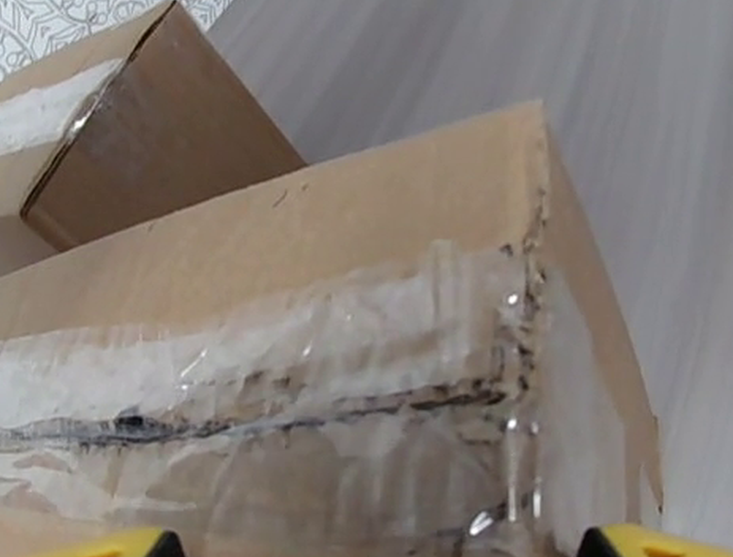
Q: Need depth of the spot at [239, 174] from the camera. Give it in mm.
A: about 332 mm
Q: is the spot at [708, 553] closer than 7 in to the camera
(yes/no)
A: yes
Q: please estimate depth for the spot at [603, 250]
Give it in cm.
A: about 28.9 cm
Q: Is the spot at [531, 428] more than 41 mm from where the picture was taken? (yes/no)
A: yes
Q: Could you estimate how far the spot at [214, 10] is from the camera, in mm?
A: about 735 mm
